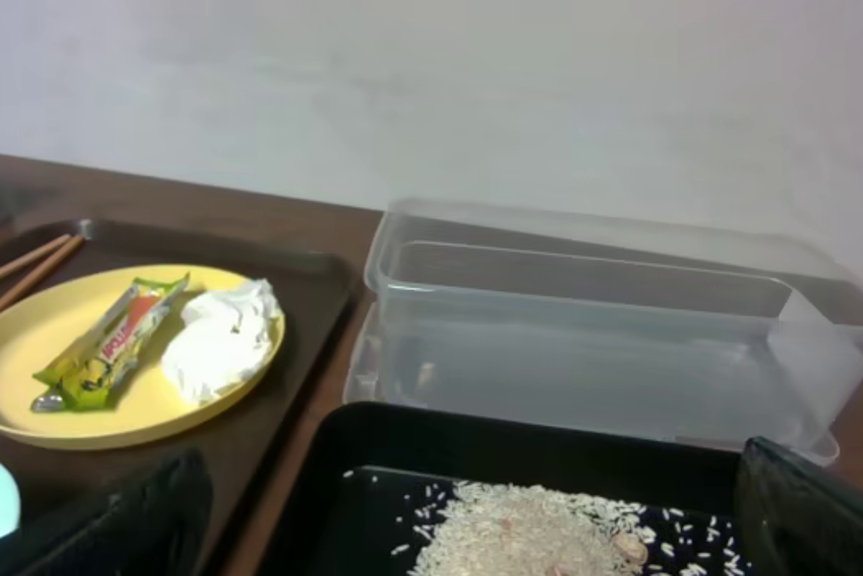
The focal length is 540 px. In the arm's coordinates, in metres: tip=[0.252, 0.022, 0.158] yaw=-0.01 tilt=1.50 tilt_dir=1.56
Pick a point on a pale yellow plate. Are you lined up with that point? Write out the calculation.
Pale yellow plate: at (27, 336)
Going straight down, the gripper lands: below the picture
Error right in the picture ≈ -0.284 m
Error up in the picture ≈ 0.228 m
Picture right, in the arm's axes = (cos(yaw), sin(yaw)) = (cos(-0.01), sin(-0.01)) = (1.000, -0.010)
Picture up, in the arm's axes = (-sin(yaw), cos(yaw)) = (0.010, 1.000)
Move = error right × picture right + error up × picture up = -0.284 × (1.000, -0.010) + 0.228 × (0.010, 1.000) = (-0.282, 0.231) m
Goal = tip + move = (0.252, 0.022) + (-0.282, 0.231) = (-0.030, 0.253) m
Length of the move = √((-0.282)² + 0.231²) = 0.365 m
Lined up (within 0.02 m)? 0.365 ≥ 0.02, so no
